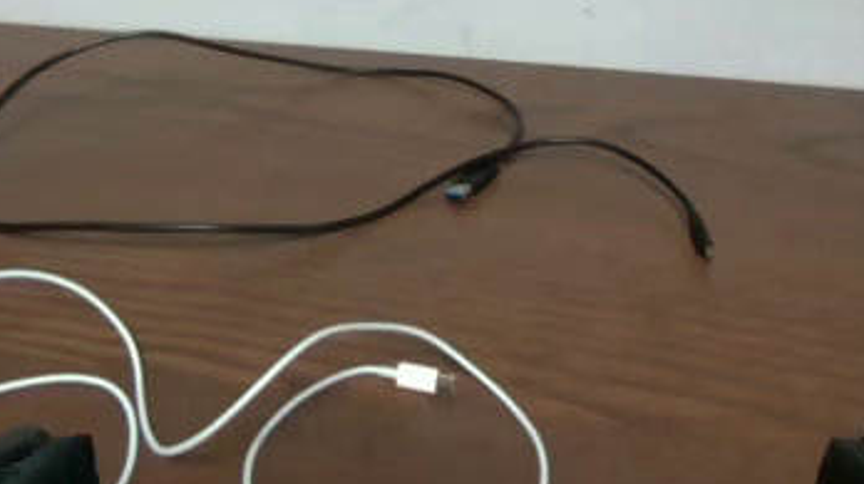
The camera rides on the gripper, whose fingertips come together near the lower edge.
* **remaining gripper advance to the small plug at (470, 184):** 33.7 cm
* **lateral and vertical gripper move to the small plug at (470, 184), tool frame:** 0.4 cm right; 12.4 cm down
